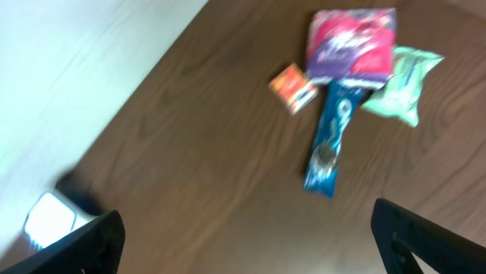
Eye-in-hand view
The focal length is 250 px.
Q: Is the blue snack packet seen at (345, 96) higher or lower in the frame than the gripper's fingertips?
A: higher
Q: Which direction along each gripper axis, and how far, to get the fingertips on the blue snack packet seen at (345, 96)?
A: right by 17.7 cm, down by 4.2 cm, forward by 34.2 cm
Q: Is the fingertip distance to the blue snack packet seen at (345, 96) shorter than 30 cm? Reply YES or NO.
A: NO
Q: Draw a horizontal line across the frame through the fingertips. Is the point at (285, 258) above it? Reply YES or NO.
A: NO
